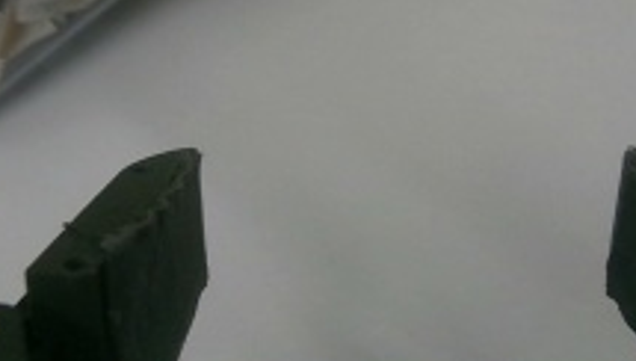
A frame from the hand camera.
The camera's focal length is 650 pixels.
- I need the depth offset of point (x=202, y=22) relative to point (x=323, y=211), please. Answer in millimetres. Just the number.
= 43
- I need the depth offset of point (x=619, y=7) relative to point (x=563, y=137), please. Answer in millimetres. Just the number.
= 36
- I need the depth offset of point (x=380, y=36) relative to point (x=1, y=353), please. Answer in millimetres. Just the number.
= 160
- i need the depth for point (x=486, y=51)
Answer in millimetres. Just the number.
= 220
- Using depth, how far is point (x=619, y=7) from point (x=202, y=22)? Answer in millimetres. Just the number.
= 156
